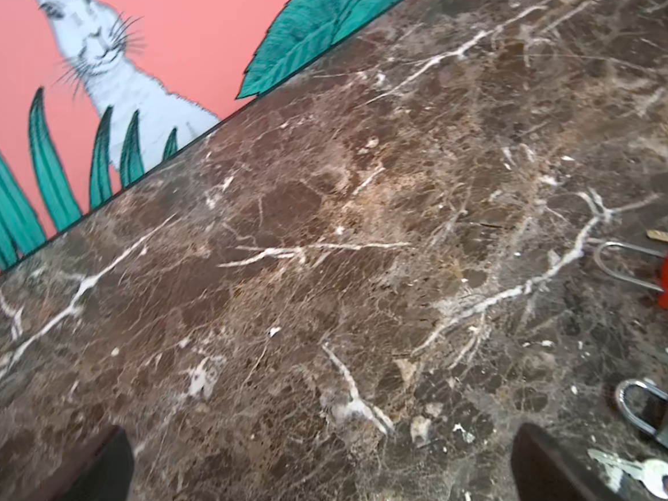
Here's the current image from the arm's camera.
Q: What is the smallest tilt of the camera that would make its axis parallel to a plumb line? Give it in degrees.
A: 36
